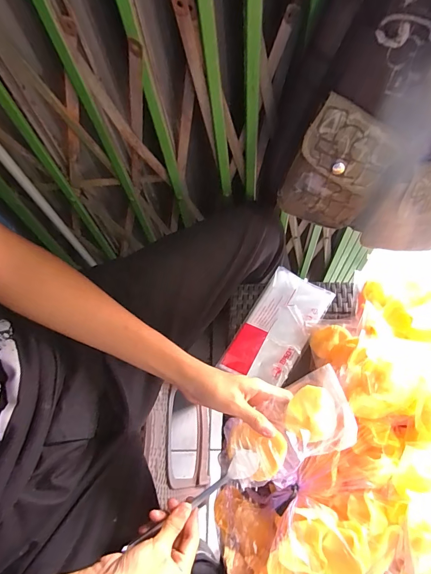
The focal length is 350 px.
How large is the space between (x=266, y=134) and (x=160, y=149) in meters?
0.16

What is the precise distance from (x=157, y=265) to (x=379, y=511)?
1.445 ft

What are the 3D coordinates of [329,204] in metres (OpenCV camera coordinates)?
(0.161, -0.109, 0.492)

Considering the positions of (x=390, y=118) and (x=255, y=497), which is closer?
(x=390, y=118)

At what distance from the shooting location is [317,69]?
395 mm

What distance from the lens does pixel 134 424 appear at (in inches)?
18.41

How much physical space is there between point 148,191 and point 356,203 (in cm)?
37.6

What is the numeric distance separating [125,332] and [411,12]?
1.341ft

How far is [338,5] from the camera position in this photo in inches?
14.46

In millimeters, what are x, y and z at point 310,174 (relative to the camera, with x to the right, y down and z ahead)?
(126, -138, 465)

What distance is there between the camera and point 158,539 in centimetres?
33.1

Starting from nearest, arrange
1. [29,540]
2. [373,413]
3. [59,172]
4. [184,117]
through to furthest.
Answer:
1. [29,540]
2. [373,413]
3. [184,117]
4. [59,172]

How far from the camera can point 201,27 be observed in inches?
16.98

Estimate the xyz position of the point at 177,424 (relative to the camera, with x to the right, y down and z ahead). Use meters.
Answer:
(-0.098, 0.388, 0.942)

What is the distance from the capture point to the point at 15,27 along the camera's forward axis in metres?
0.49

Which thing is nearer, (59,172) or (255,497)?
(255,497)

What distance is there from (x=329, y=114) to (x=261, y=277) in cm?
27.1

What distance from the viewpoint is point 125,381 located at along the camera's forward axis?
47.3cm

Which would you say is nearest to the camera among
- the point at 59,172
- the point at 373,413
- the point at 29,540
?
the point at 29,540

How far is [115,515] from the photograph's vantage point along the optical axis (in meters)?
0.41

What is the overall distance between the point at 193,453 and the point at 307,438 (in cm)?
63.3

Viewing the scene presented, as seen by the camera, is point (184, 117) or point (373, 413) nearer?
point (373, 413)

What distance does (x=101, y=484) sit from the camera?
0.42 metres
